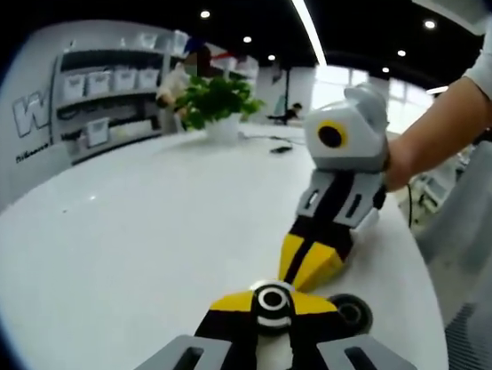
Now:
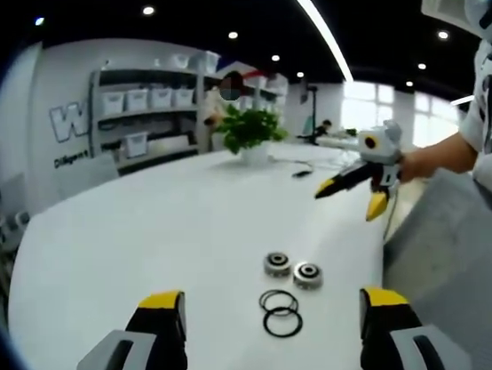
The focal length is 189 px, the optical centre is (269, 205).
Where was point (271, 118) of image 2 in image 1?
[243, 87]
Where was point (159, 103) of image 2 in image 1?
[122, 85]
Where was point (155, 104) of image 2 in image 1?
[118, 87]
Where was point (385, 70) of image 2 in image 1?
[362, 56]
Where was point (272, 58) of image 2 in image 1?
[243, 39]
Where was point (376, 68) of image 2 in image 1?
[353, 53]
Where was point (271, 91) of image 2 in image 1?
[240, 73]
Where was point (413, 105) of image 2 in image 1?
[387, 91]
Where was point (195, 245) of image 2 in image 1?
[129, 262]
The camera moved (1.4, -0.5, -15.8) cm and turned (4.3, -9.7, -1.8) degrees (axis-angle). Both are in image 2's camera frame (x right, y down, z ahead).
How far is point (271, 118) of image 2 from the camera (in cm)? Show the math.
Same point in image 1: (243, 87)
Lens distortion: too large to triangulate
Estimated depth: about 83.6 cm
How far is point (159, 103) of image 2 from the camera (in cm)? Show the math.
Same point in image 1: (122, 85)
Lens distortion: too large to triangulate
Estimated depth: about 172.5 cm
